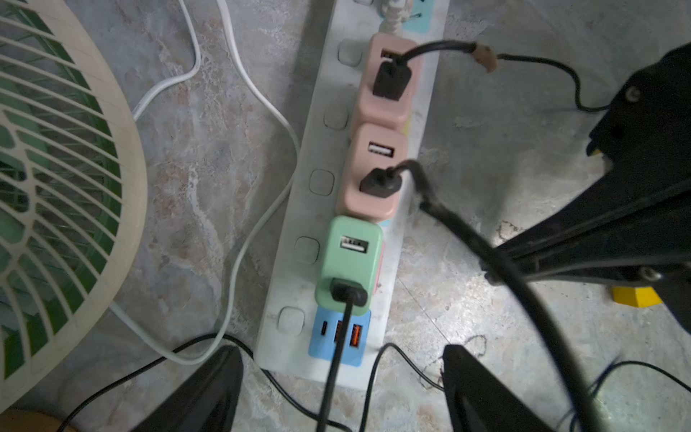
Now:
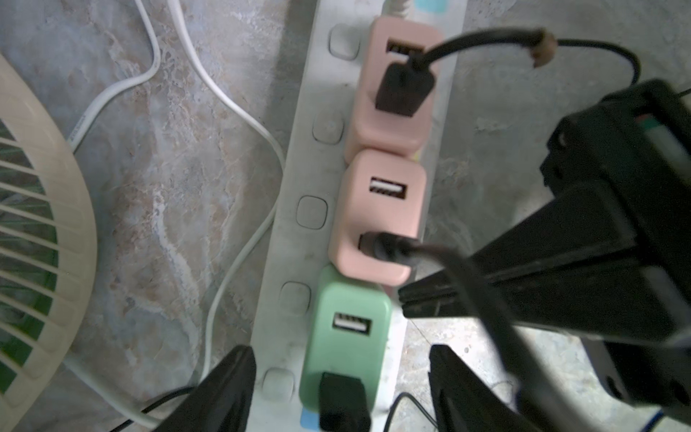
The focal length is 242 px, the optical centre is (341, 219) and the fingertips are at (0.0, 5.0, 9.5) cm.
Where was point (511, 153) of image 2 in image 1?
[483, 146]
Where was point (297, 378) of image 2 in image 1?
[306, 316]
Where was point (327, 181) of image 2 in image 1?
[334, 158]
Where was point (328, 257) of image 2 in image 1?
[334, 212]
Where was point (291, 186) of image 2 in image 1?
[305, 161]
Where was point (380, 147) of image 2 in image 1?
[376, 122]
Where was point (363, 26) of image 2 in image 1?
[364, 40]
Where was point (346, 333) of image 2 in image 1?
[349, 252]
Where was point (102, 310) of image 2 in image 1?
[141, 266]
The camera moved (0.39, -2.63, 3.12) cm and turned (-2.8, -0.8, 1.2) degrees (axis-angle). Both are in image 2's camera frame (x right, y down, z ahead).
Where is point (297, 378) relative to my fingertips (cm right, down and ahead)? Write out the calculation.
In image 1: (306, 316)
Lens distortion: small
With the camera's turn undone = (306, 316) rotated by (2.8, 0.8, -1.2) degrees = (312, 303)
Disparity in y = 303 - 378 = -75 px
Pixels from centre = 303 - 219 = 84 px
Depth = (focal length × move down - pixels from centre × move ahead) / disparity = (242 × (-2.63) - 84 × 3.12) / (-75) = (-636.46 - 262.08) / (-75) = -898.54 / (-75) = 12.0 cm
Right of the camera ≈ -2.2 cm
Down from the camera ≈ 7.4 cm
From the fingertips = (right, down, depth) - fingertips = (-2.2, 7.4, 12.0) - (0.0, 5.0, 9.5) = (-2.2, 2.4, 2.5) cm
Between the fingers? no
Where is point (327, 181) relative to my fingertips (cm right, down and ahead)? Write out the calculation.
In image 1: (334, 158)
Lens distortion: small, but non-square pixels can throw off triangulation
Depth by eye ≈ 12.4 cm
Right of the camera = (x - centre x) × depth / focal length = (327 - 341) × 12.4 / 242 = -0.7 cm
Down from the camera = (y - centre y) × depth / focal length = (181 - 219) × 12.4 / 242 = -1.9 cm
From the fingertips = (right, down, depth) - fingertips = (-0.7, -1.9, 12.4) - (0.0, 5.0, 9.5) = (-0.7, -6.9, 2.9) cm
Between the fingers? no
